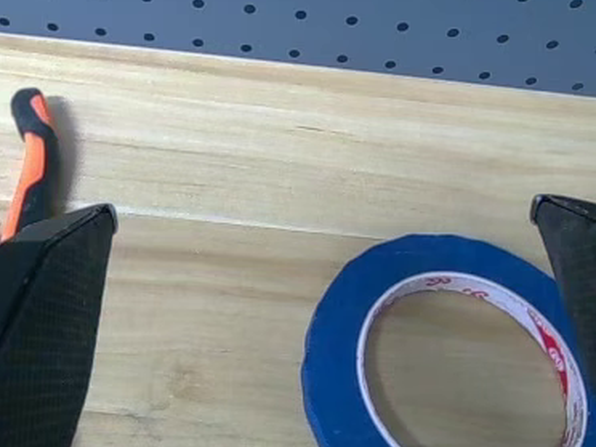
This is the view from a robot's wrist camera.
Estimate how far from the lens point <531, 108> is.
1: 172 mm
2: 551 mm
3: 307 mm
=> 3
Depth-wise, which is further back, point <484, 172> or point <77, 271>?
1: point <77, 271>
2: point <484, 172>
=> 2
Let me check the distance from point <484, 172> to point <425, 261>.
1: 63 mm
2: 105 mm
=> 1
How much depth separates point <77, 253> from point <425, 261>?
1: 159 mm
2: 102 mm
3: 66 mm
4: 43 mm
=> 1
